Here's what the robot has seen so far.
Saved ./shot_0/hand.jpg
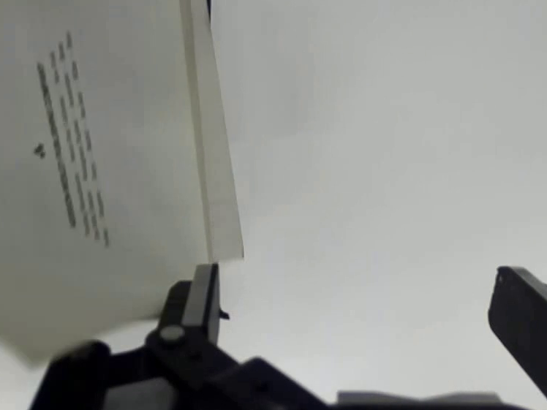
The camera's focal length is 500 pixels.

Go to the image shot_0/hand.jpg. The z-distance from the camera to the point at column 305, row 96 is 300 mm.
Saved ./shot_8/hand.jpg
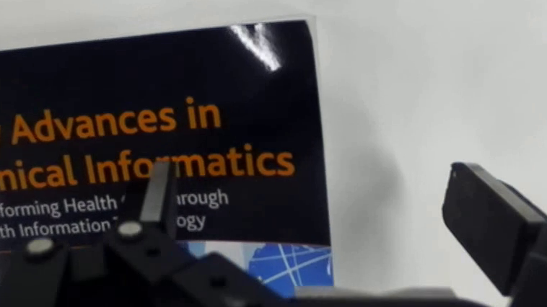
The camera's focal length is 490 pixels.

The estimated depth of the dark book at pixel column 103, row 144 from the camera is 177 mm.
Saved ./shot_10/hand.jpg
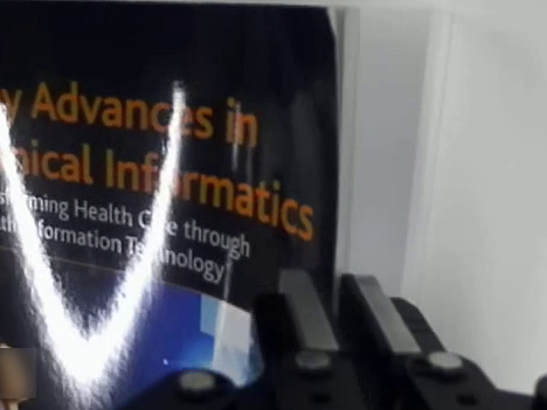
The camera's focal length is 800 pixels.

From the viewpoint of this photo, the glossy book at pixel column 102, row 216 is 224 mm away.
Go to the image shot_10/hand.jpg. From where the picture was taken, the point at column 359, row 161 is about 200 mm away.
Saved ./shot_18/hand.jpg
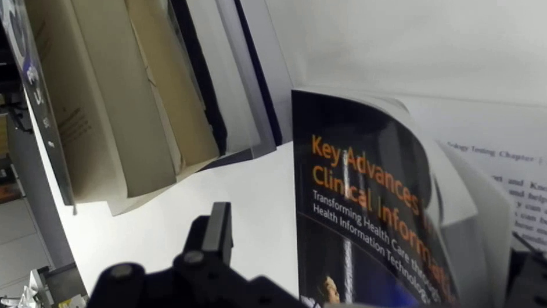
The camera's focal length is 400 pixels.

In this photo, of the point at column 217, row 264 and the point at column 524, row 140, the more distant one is the point at column 524, row 140.
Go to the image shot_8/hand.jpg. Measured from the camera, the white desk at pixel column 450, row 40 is 173 mm away.
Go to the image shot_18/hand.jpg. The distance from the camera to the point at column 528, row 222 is 157 mm.
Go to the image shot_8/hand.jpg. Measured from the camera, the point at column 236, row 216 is 186 mm away.
